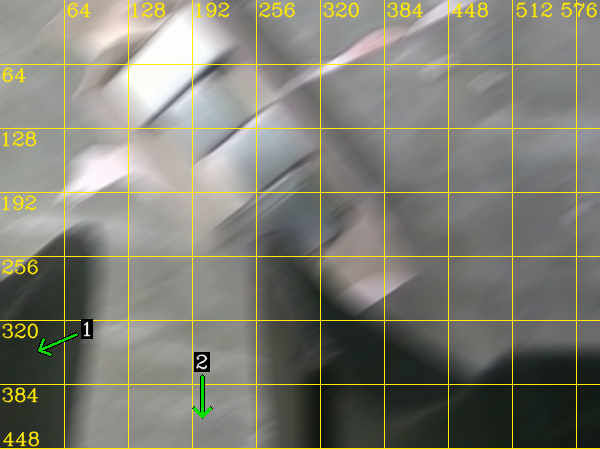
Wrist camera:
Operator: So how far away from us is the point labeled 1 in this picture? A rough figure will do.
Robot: Somewhere near 10 cm.
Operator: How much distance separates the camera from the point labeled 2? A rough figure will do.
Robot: 20 cm or so.
